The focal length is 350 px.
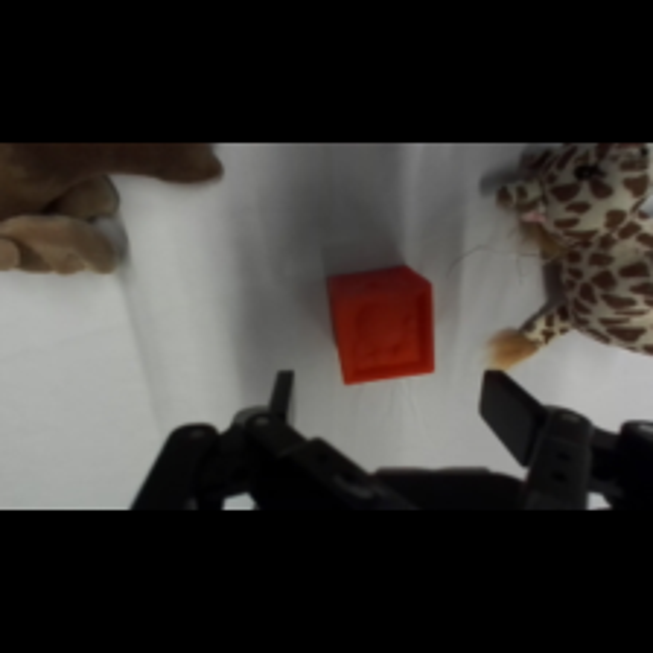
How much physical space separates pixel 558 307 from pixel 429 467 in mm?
163

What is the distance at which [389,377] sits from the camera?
21.5 centimetres

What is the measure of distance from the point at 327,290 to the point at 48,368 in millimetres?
215

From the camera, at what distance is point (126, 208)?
0.225m

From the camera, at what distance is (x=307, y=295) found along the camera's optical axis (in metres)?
0.247

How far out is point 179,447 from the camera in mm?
96

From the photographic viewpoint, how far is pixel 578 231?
195 mm

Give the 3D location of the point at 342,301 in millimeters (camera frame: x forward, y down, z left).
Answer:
(195, -16, -8)

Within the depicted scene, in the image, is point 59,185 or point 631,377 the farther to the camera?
point 631,377

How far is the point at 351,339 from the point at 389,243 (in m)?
0.077

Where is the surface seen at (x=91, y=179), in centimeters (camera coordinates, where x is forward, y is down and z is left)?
(20.4, -8.8, 13.6)

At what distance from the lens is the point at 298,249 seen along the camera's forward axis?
0.775 ft

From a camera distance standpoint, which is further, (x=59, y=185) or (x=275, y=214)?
(x=275, y=214)

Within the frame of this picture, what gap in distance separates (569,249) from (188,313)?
9.82 inches

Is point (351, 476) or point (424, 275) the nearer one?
point (351, 476)

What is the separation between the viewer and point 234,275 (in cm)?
24.1

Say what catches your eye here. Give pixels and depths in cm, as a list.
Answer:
- spotted plush toy [584,240]: 20.0 cm
- red cube [380,325]: 20.1 cm

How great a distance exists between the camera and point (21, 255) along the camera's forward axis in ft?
0.608
